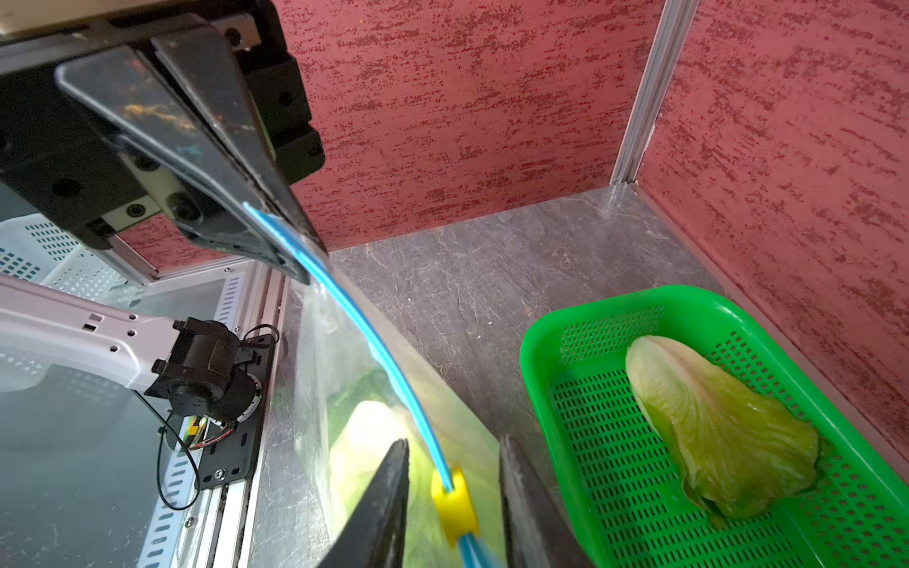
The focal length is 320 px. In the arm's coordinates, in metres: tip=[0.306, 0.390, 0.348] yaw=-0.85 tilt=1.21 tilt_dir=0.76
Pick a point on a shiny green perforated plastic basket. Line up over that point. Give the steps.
Shiny green perforated plastic basket: at (639, 525)
Spot straight below the gripper: (477, 557)
Gap right in the image ≈ 0.171 m
Gap up in the image ≈ 0.024 m
Image right, in the arm's axes = (cos(yaw), sin(yaw)) = (cos(-0.85), sin(-0.85)) = (0.660, -0.751)
Image up, in the arm's axes = (-sin(yaw), cos(yaw)) = (0.751, 0.660)
Move = gap right × image right + gap up × image up = 0.171 × (0.660, -0.751) + 0.024 × (0.751, 0.660) = (0.131, -0.113) m
Goal = tip + move = (0.306, 0.390) + (0.131, -0.113) = (0.437, 0.277) m
Distance to move = √(0.131² + (-0.113)²) = 0.173 m
Lined up already (within 0.02 m)? 0.173 ≥ 0.02, so no
